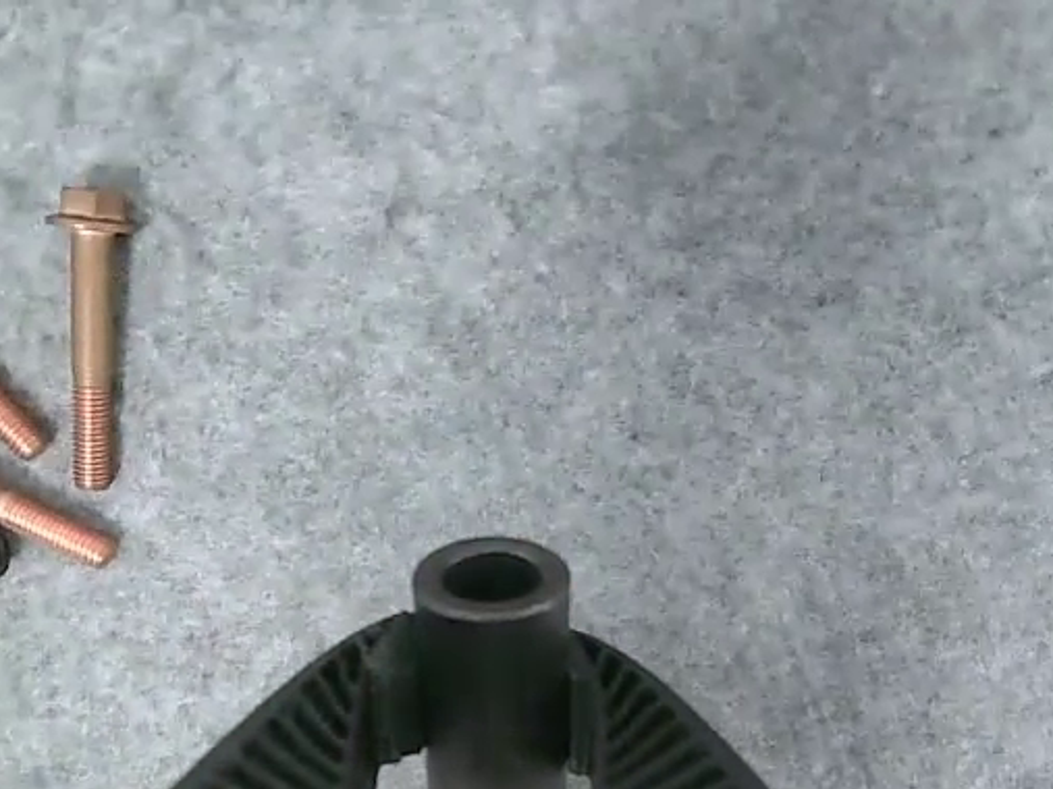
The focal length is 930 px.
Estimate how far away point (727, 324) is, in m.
0.24
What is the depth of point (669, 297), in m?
0.24
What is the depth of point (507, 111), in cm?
23.1
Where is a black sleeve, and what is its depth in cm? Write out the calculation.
Location: (491, 717)
Edges: (374, 699), (576, 687)
Apparent size = sqrt((576 - 374)^2 + (699 - 687)^2) = 202 px
Physical size ≈ 2.6 cm
Depth = focal length * physical size / apparent size = 930 * 2.6 / 202 = 12.0 cm
